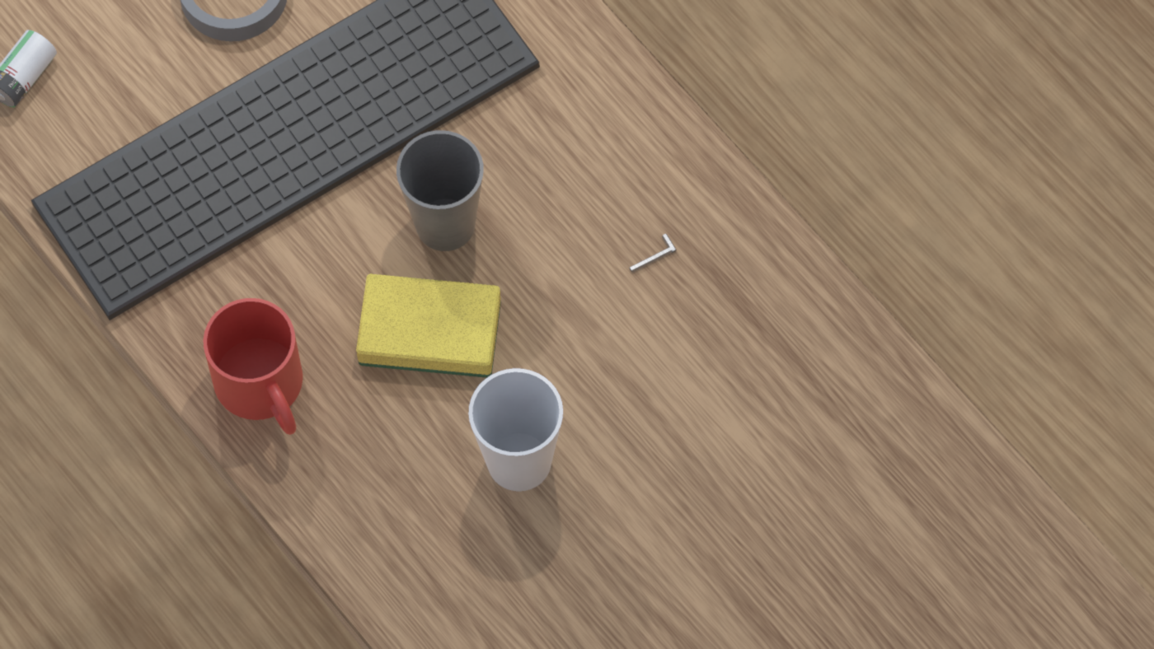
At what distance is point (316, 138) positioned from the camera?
10.836ft

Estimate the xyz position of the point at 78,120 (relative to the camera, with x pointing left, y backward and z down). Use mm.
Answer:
(431, -3332, -177)

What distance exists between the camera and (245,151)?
10.833ft

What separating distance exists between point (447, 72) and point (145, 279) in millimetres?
320

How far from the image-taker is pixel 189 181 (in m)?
3.291

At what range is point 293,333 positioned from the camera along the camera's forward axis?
3160 millimetres

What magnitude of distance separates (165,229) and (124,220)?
3.7 centimetres

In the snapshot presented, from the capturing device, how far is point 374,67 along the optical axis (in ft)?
10.936

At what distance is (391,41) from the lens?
3.340m

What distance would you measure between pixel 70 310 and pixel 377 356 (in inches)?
44.71

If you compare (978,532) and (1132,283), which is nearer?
(978,532)

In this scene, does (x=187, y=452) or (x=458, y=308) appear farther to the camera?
(x=187, y=452)

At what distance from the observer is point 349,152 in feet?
10.818

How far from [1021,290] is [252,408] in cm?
132.3

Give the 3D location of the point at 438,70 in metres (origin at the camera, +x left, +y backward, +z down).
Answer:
(0.119, -3.328, -0.220)

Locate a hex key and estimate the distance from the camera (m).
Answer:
(657,255), 3.268 m

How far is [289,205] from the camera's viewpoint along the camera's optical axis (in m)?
3.281
